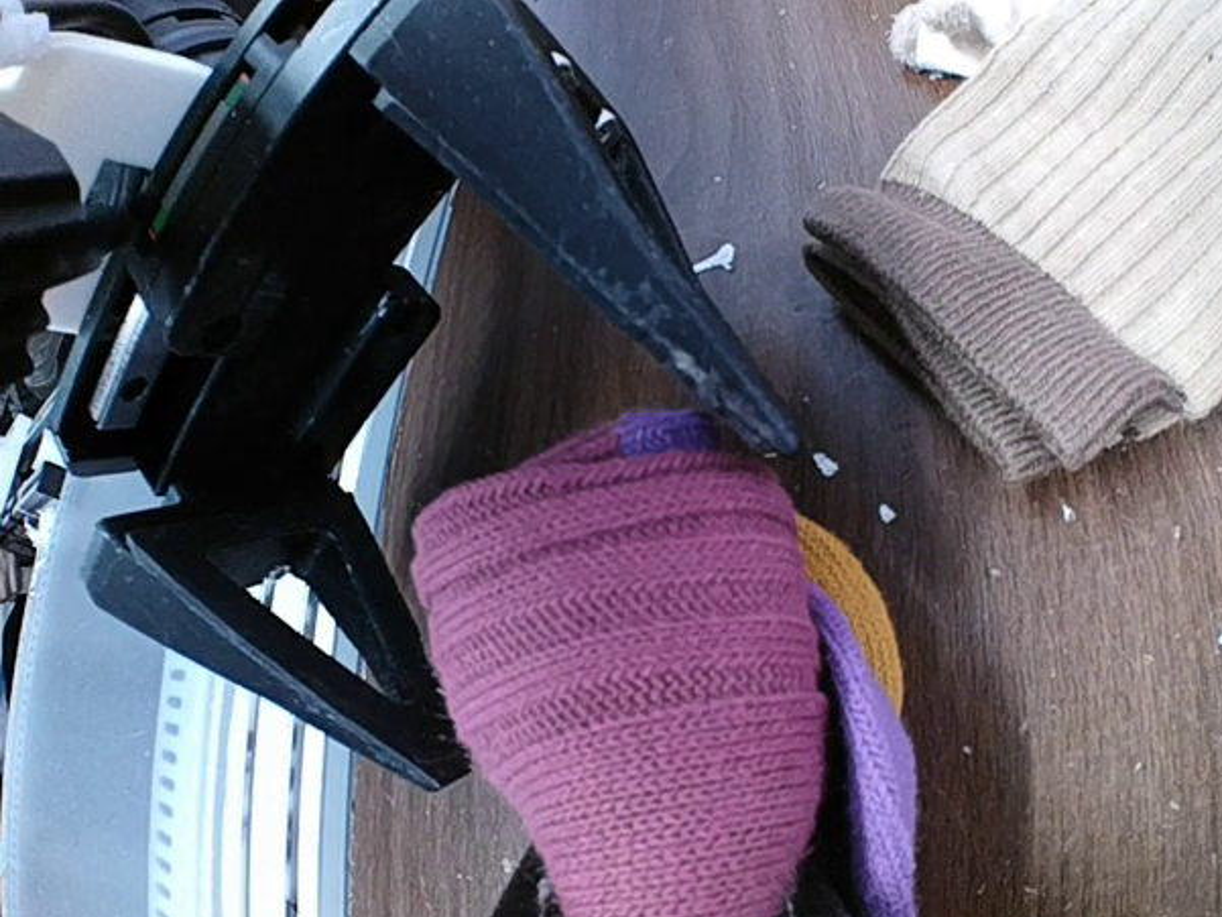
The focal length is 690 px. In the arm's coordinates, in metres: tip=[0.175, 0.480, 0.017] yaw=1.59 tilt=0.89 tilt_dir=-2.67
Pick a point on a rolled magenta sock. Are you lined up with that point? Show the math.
Rolled magenta sock: at (633, 690)
Spot straight below the gripper: (710, 839)
Error right in the image: about 0.015 m (measured in the arm's xy plane; from this camera angle, the point appears left of the landing spot)
Error up in the image: about 0.023 m
Image right, in the arm's axes = (cos(yaw), sin(yaw)) = (cos(1.59), sin(1.59)) = (-0.019, 1.000)
Image up, in the arm's axes = (-sin(yaw), cos(yaw)) = (-1.000, -0.019)
Move = error right * image right + error up * image up = 0.015 * (-0.019, 1.000) + 0.023 * (-1.000, -0.019) = (-0.023, 0.015) m
Goal = tip + move = (0.175, 0.480) + (-0.023, 0.015) = (0.152, 0.495) m
Distance to move = sqrt((-0.023)^2 + 0.015^2) = 0.027 m
Lined up (within 0.02 m)? 0.027 >= 0.02, so no
